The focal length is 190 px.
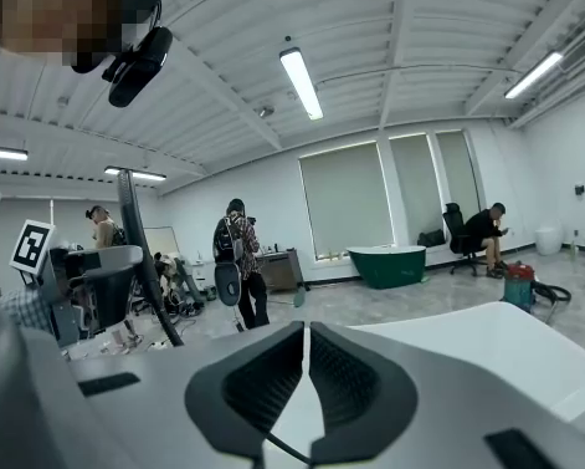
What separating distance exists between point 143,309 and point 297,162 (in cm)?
445.1

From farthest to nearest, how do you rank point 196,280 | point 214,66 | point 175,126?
point 196,280 → point 175,126 → point 214,66

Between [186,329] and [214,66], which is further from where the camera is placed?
[186,329]

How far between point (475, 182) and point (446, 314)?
3550 mm

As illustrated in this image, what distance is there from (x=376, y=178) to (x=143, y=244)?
3716 mm

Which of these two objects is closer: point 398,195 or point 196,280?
point 398,195

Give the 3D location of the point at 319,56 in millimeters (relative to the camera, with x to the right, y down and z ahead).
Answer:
(272, -1939, 1558)

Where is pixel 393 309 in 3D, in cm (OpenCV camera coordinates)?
(122.3, 92.5, 203.4)

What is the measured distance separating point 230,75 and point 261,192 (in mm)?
2371

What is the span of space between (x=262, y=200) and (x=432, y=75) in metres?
3.671

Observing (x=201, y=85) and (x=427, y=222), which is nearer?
(x=201, y=85)

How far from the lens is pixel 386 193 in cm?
323.0

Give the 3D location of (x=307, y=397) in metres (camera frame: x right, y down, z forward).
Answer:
(0.067, 0.861, 0.810)

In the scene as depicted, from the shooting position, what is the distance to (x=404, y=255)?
2.501m

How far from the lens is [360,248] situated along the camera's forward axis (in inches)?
124.18

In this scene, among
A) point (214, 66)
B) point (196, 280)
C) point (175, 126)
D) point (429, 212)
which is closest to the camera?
point (214, 66)

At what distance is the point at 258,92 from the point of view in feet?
6.711

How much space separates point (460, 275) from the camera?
2.294m

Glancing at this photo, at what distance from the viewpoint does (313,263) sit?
364.4 centimetres

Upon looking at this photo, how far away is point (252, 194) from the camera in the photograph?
391.9cm

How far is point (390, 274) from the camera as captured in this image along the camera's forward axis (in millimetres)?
2607

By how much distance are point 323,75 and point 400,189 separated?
2344 millimetres

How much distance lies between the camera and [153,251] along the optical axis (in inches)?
158.33
